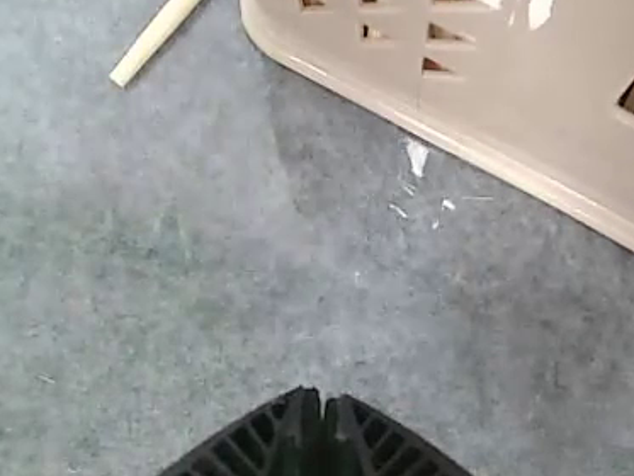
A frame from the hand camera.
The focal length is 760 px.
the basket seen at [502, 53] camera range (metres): 0.144
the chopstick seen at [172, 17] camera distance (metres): 0.211
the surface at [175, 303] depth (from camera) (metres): 0.196
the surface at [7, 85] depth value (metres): 0.211
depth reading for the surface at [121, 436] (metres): 0.190
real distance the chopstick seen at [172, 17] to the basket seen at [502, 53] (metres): 0.102
